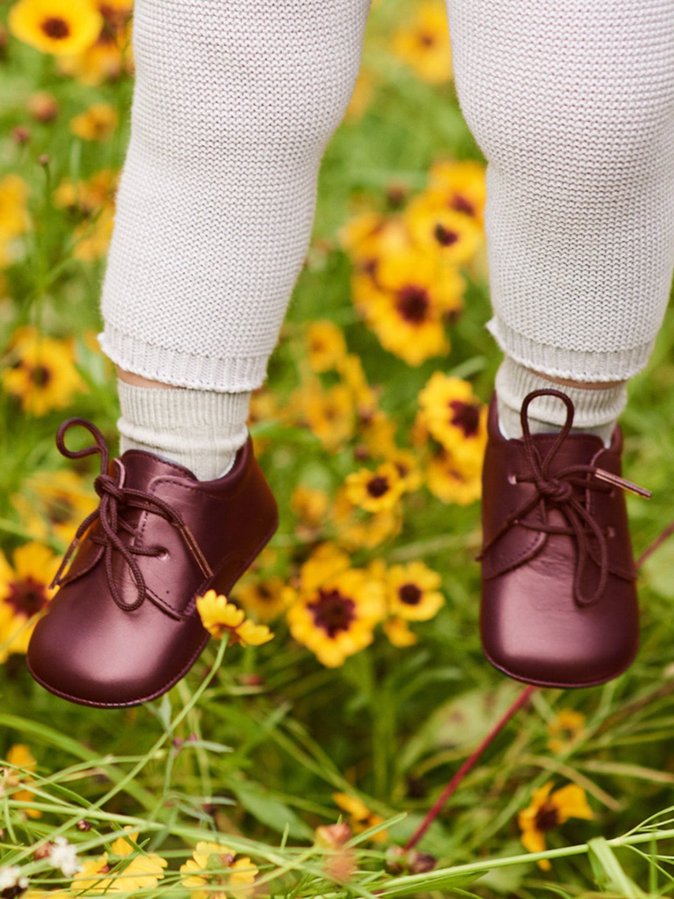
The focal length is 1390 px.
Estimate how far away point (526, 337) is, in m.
0.49
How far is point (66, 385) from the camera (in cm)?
66.4
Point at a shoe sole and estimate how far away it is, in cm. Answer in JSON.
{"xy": [182, 669], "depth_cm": 48.3}
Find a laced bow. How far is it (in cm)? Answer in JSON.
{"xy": [565, 499], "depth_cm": 50.0}
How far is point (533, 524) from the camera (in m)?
0.50
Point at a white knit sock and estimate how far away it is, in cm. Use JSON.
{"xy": [184, 425], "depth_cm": 49.3}
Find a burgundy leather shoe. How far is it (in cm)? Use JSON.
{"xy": [556, 557], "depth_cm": 50.0}
